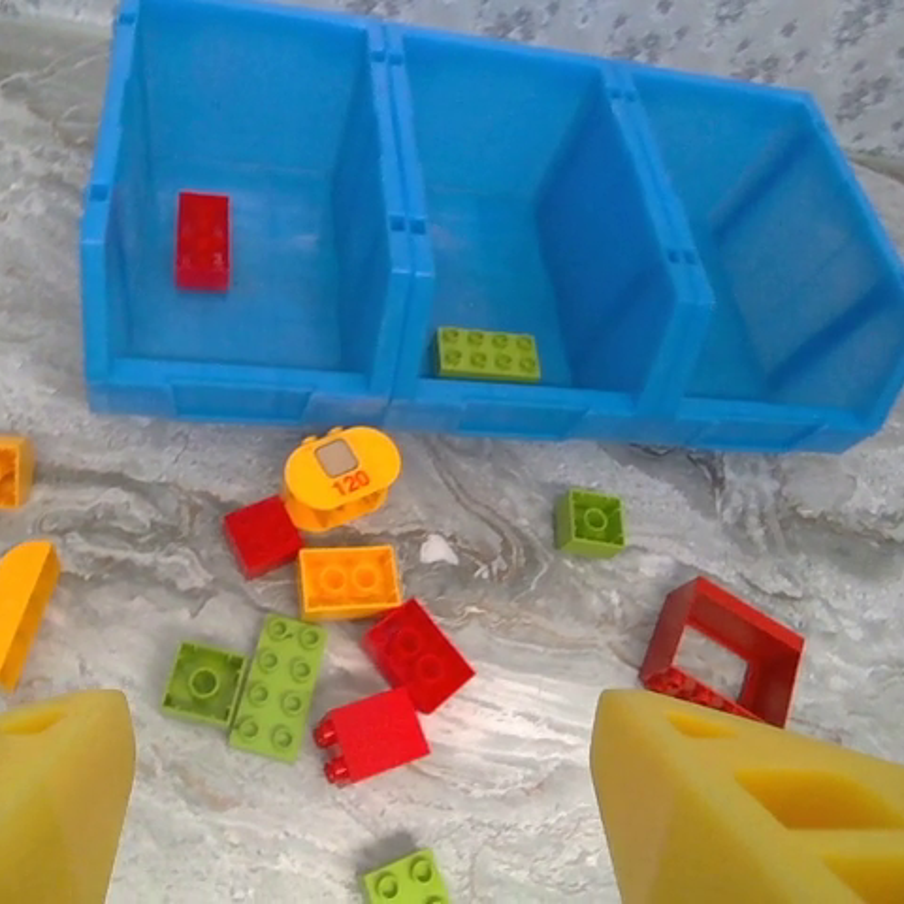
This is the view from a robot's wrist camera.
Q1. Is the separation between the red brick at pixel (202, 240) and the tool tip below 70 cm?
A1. Yes

